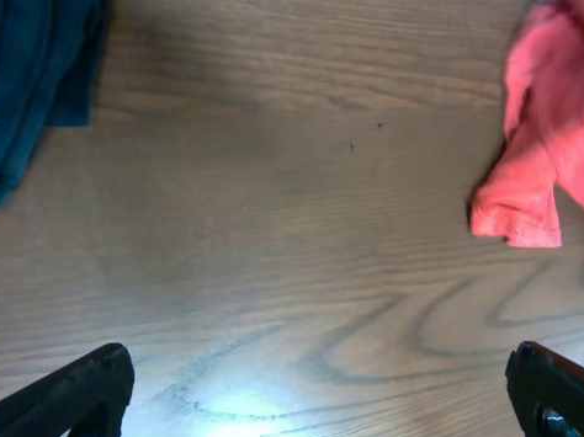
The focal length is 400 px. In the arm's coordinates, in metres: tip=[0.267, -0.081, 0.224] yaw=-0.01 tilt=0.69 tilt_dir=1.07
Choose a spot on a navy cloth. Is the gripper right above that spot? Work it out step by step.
Navy cloth: pixel (11, 48)
Going straight down, the gripper lands at: (210, 304)
Gap right in the picture: about -0.129 m
Gap up in the picture: about 0.155 m
Picture right, in the arm's axes = (cos(yaw), sin(yaw)) = (cos(-0.01), sin(-0.01)) = (1.000, -0.010)
Picture up, in the arm's axes = (-sin(yaw), cos(yaw)) = (0.010, 1.000)
Move = gap right * picture right + gap up * picture up = -0.129 * (1.000, -0.010) + 0.155 * (0.010, 1.000) = (-0.127, 0.156) m
New position = tip + move = (0.267, -0.081) + (-0.127, 0.156) = (0.140, 0.075) m
Distance to move = sqrt((-0.127)^2 + 0.156^2) = 0.201 m
Lined up (within 0.02 m)? 0.201 >= 0.02, so no
